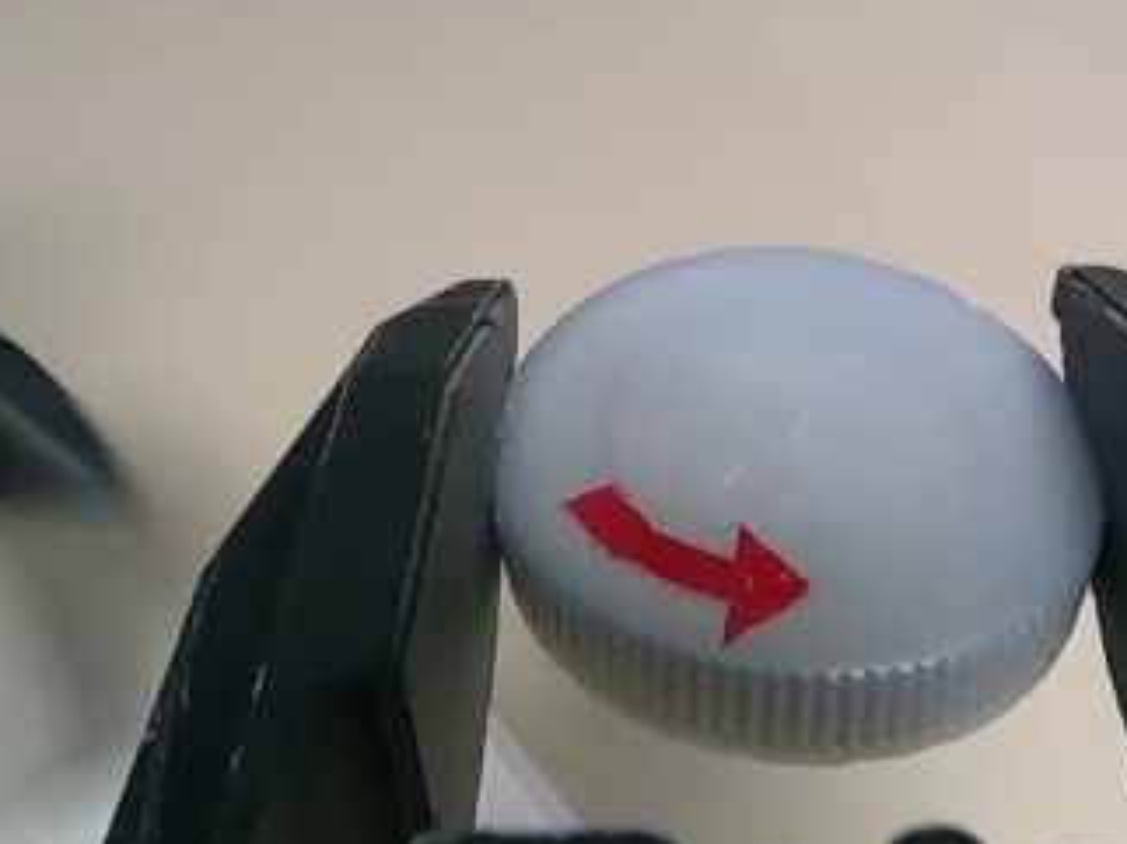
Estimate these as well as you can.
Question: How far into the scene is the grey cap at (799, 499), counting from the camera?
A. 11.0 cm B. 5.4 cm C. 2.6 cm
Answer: A. 11.0 cm

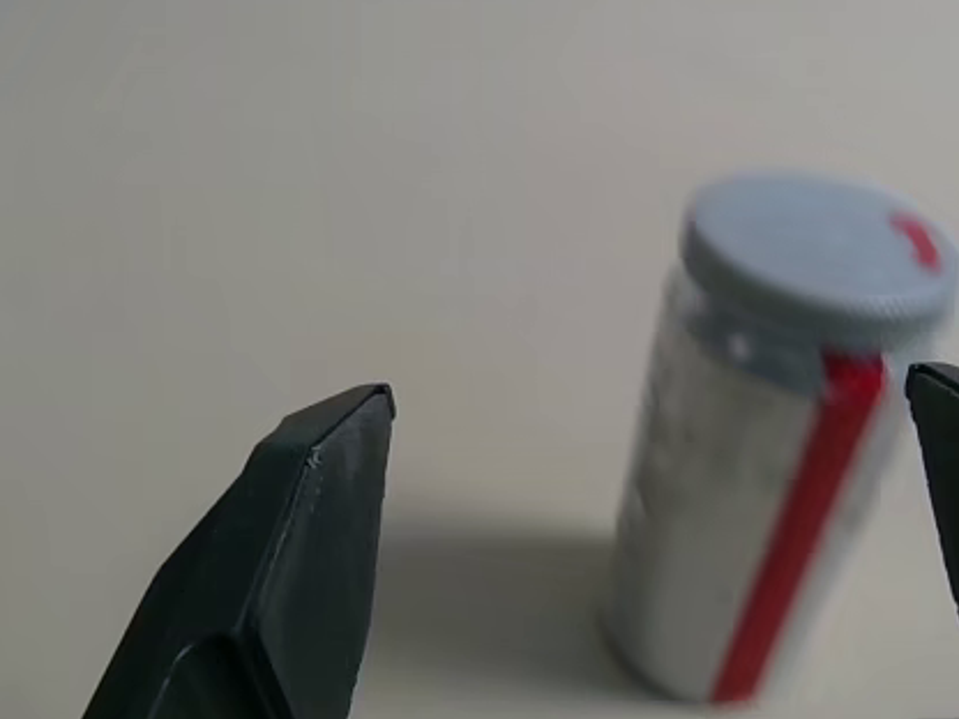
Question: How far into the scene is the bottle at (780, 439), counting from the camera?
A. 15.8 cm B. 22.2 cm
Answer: A. 15.8 cm

